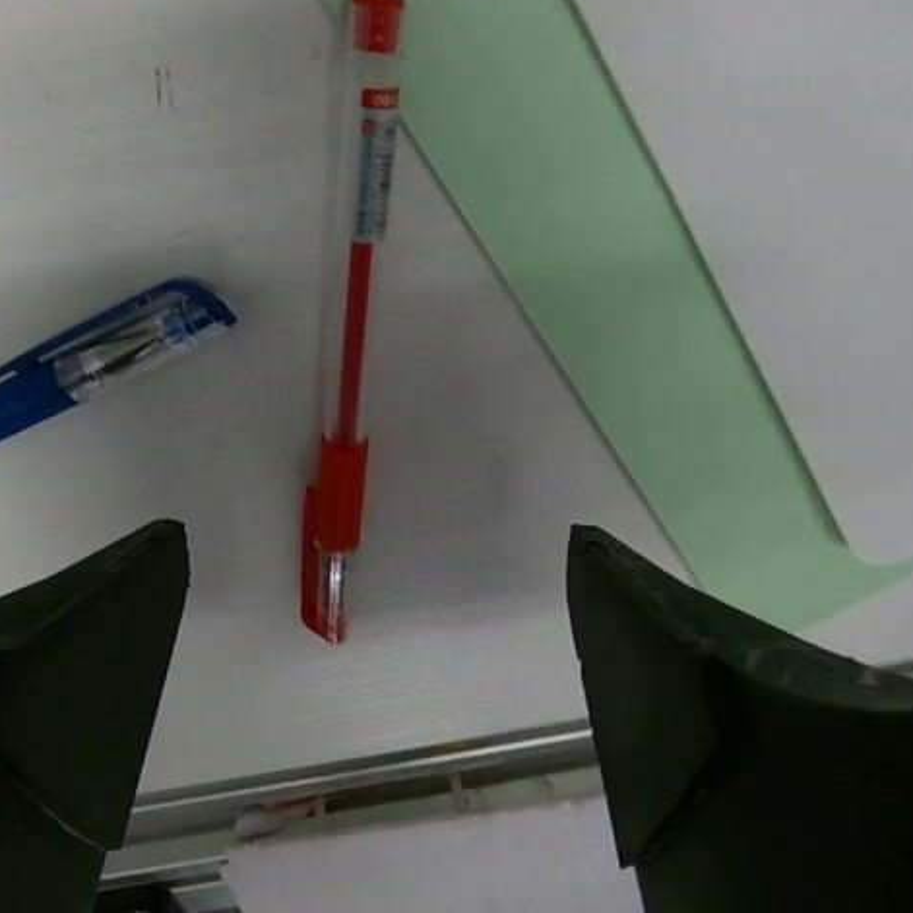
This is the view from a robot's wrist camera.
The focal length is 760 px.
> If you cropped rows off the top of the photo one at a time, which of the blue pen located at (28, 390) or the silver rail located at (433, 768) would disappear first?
The blue pen
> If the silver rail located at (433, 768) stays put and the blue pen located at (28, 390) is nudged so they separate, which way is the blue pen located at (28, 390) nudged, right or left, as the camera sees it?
Left
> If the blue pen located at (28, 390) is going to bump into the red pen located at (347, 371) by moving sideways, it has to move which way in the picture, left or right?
Right
